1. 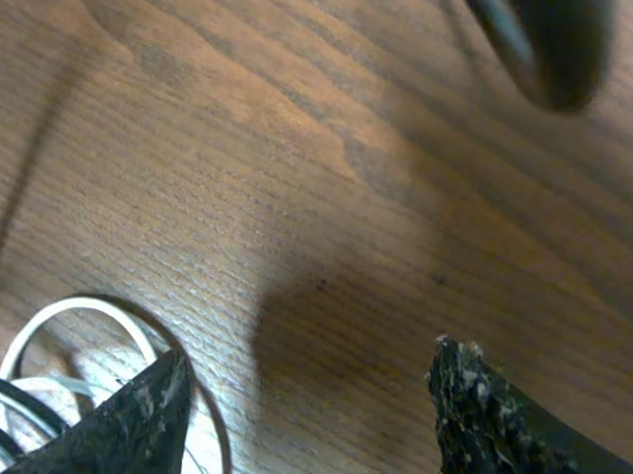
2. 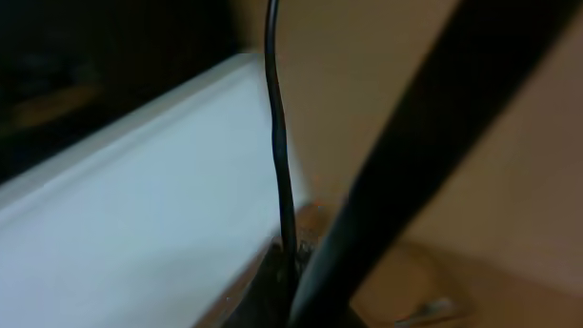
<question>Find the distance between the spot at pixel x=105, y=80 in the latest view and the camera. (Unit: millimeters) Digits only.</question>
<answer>423</answer>
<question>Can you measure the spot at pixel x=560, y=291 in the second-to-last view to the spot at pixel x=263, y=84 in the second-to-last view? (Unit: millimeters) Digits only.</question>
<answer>123</answer>
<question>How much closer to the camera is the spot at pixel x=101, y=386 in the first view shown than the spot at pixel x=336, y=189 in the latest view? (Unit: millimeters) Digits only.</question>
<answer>563</answer>
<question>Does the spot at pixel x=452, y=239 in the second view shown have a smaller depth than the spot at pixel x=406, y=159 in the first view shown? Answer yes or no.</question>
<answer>no</answer>
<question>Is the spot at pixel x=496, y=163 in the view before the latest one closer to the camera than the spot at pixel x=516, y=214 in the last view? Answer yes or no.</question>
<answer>yes</answer>
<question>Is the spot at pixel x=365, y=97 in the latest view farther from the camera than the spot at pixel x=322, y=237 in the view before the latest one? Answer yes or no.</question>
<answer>yes</answer>
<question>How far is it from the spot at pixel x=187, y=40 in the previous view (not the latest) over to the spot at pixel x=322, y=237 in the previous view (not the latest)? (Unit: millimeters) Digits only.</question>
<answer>87</answer>
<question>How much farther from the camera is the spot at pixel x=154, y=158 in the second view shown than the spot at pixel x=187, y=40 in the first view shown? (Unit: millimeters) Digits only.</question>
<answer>307</answer>
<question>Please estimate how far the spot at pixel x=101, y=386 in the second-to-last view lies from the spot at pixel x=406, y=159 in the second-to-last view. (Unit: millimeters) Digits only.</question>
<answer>123</answer>
